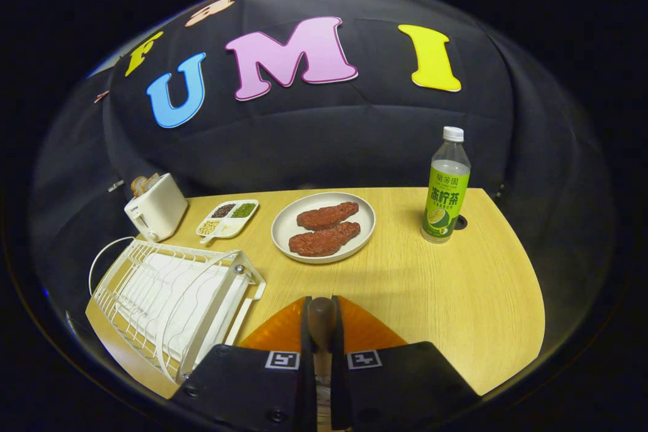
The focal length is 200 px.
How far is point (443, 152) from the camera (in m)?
0.221
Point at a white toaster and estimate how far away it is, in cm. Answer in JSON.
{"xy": [155, 210], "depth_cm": 39.8}
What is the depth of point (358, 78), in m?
0.369
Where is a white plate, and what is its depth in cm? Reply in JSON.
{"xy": [285, 229], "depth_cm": 38.7}
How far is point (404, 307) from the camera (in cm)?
22.1
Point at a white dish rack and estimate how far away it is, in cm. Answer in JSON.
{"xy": [168, 295], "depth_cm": 28.3}
